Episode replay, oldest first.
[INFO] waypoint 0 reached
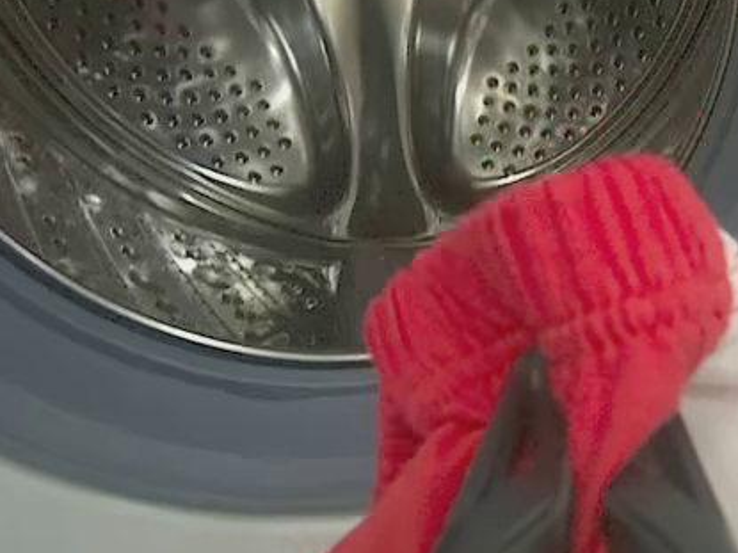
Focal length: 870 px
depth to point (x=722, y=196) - 27.2 centimeters
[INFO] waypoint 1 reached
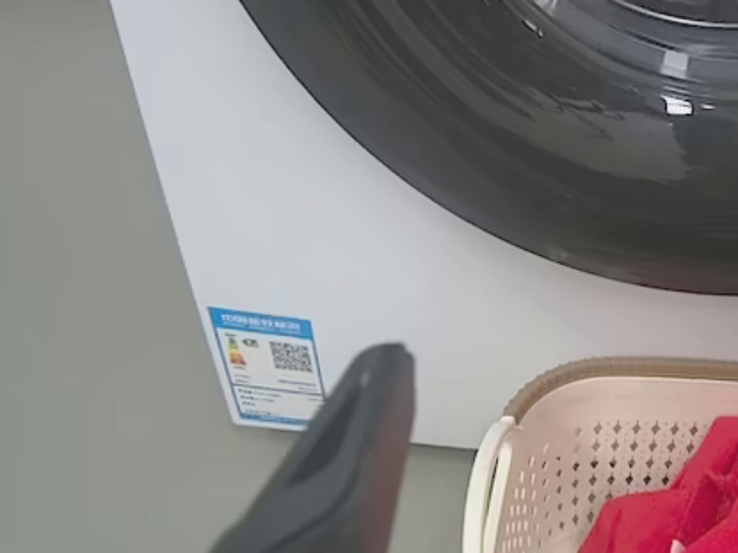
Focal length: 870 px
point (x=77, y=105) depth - 94.5 centimeters
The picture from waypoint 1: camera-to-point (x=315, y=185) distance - 50.5 centimeters
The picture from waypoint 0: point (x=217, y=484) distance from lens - 32.5 centimeters
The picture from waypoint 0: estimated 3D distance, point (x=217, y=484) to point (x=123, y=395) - 4.4 centimeters
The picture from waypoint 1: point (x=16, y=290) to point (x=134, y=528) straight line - 25.4 centimeters
